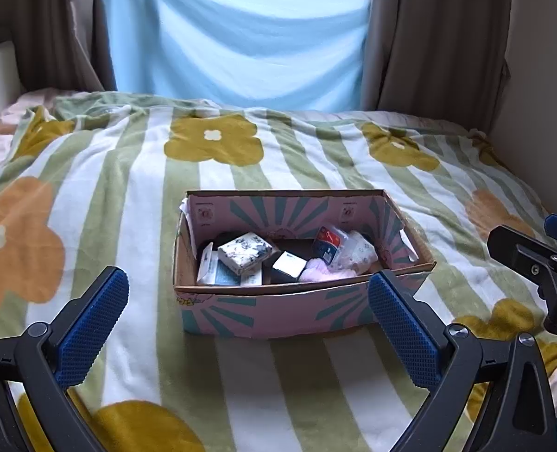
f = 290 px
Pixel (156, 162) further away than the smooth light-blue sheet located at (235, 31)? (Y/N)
N.
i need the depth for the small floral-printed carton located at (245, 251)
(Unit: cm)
38 cm.
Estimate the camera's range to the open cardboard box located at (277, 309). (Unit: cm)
30 cm.
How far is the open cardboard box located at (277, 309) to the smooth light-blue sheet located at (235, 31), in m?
1.04 m.
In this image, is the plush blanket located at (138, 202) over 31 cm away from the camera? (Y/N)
Y.
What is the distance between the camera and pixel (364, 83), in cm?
104 cm.
